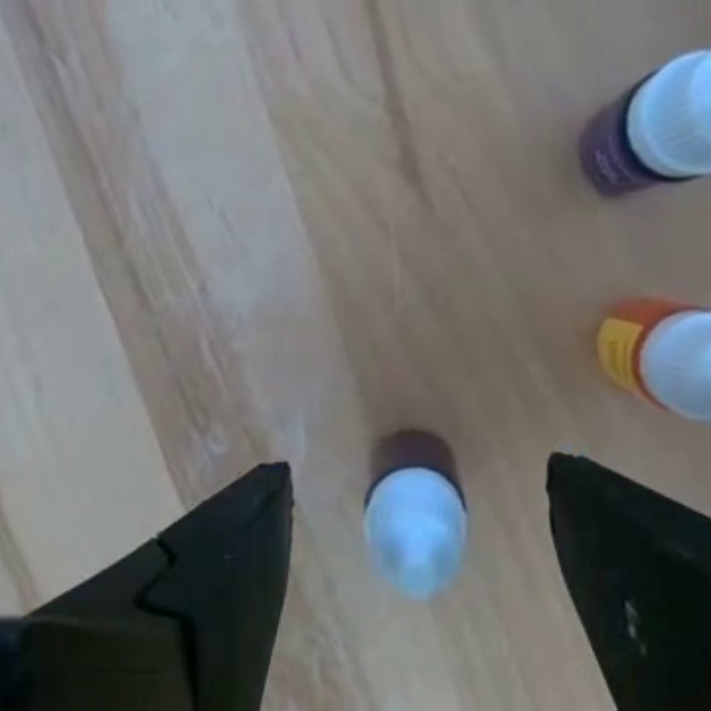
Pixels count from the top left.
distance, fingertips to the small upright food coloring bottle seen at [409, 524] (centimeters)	1.0
